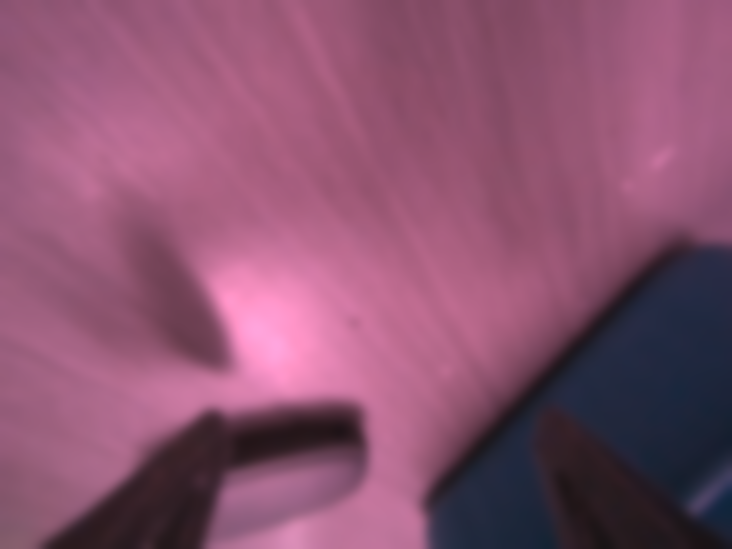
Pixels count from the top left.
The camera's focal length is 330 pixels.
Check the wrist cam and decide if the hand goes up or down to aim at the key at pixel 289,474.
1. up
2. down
2. down
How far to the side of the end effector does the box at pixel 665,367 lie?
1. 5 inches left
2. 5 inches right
2. 5 inches right
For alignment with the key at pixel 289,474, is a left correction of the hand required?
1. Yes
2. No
1. Yes
